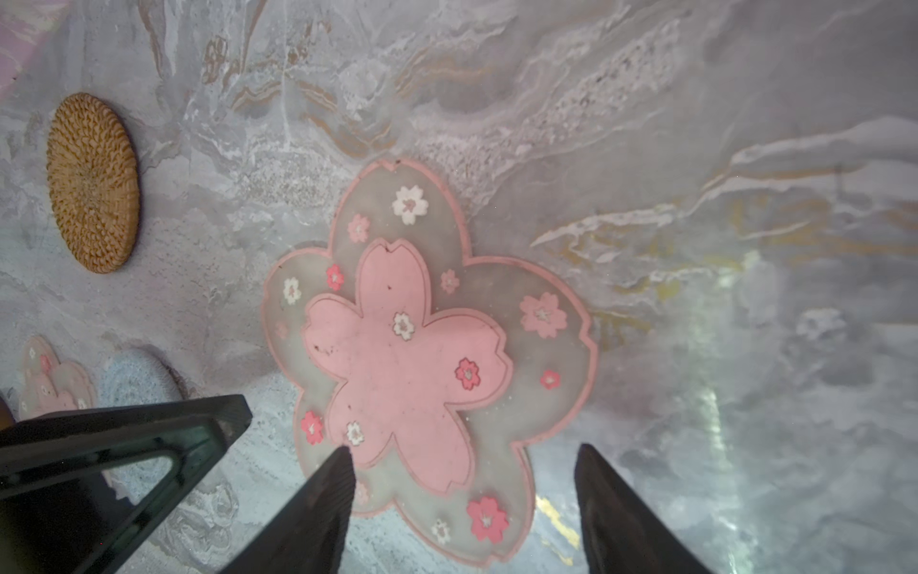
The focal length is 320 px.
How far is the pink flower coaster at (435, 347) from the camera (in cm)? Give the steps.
Actual size ≈ 13.4 cm
Opposite edges: (287, 255), (526, 455)
Size in the image = √((526 − 287)² + (455 − 255)²) = 312 px
Distance from the camera = focal length × actual size ÷ size in the image = 320 × 13.4 ÷ 312 = 13.7 cm
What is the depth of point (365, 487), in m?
0.150
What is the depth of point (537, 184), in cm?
10.9
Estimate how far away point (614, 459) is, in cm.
10.8
